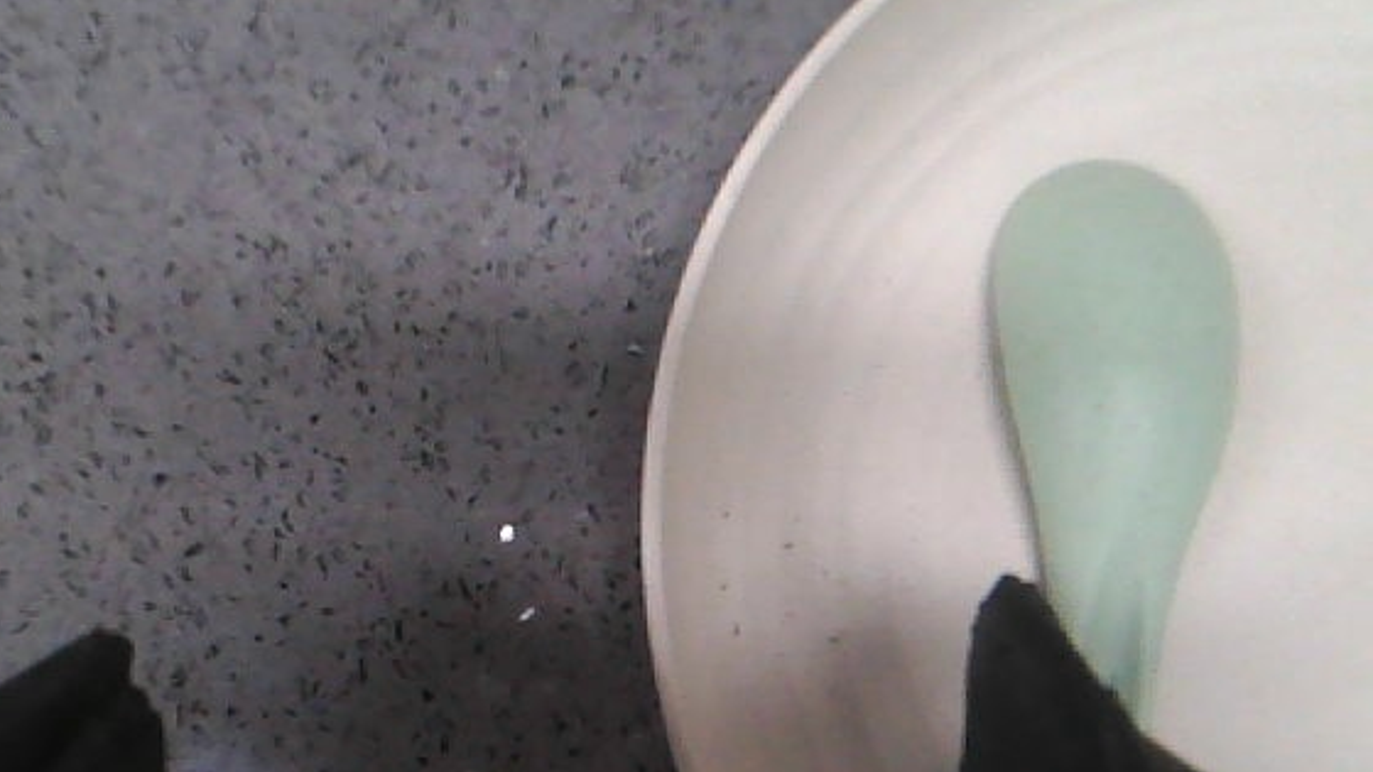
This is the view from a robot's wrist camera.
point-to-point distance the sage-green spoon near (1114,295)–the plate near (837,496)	52 mm
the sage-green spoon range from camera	185 mm
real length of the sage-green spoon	77 mm
